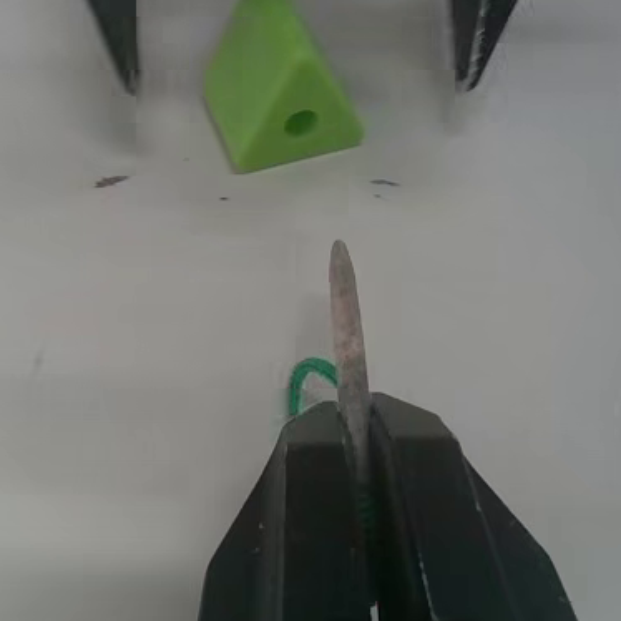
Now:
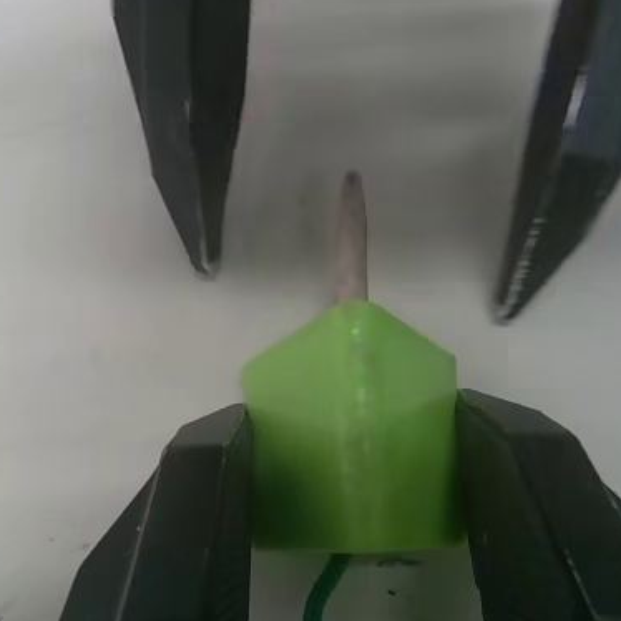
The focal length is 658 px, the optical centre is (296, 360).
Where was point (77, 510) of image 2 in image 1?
[184, 178]
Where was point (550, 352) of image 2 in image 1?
[522, 144]
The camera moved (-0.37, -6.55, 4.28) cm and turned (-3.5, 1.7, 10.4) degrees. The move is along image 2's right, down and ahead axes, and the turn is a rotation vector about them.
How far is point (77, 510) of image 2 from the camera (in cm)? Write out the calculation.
Match in image 1: (184, 178)
Lens distortion: small
Without the rotation = (184, 178) rotated by (3.5, -1.7, -10.4) degrees = (126, 159)
Parallax in y = 159 - 510 = -351 px
Pixels from centre = 159 - 360 = -201 px
Depth = (focal length · move down - pixels from centre · move ahead) / parallax = (658 · (-6.55) - (-201) · 4.28) / (-351) = (-4309.9 - (-860.28)) / (-351) = -3449.62 / (-351) = 9.8 cm
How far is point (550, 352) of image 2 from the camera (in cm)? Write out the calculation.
Match in image 1: (522, 144)
Lens distortion: small
Without the rotation = (522, 144) rotated by (3.5, -1.7, -10.4) degrees = (459, 64)
Parallax in y = 64 - 352 = -288 px
Pixels from centre = 64 - 360 = -296 px
Depth = (focal length · move down - pixels from centre · move ahead) / parallax = (658 · (-6.55) - (-296) · 4.28) / (-288) = (-4309.9 - (-1266.88)) / (-288) = -3043.02 / (-288) = 10.6 cm
